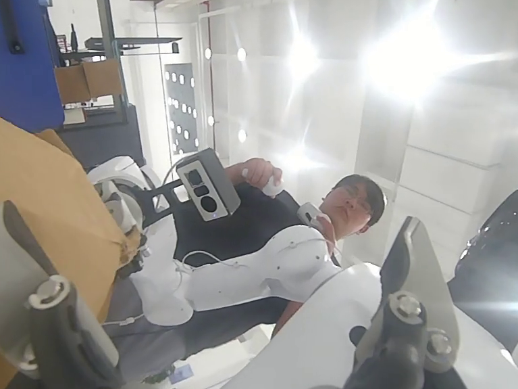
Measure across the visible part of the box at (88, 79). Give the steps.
Actual size ≈ 8.2 cm
Edge pixels: (85, 62), (92, 98)
Size in pixels = sqrt((92 - 85)^2 + (98 - 62)^2) = 37 px
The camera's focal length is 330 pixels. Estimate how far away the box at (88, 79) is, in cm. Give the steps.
Depth = focal length * actual size / size in pixels = 330 * 8.2 / 37 = 73.1 cm
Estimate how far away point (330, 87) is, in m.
5.230
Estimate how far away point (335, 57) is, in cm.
515.1
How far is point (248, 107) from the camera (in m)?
6.668
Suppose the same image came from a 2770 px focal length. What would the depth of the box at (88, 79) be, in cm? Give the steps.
Depth = focal length * actual size / size in pixels = 2770 * 8.2 / 37 = 613.9 cm
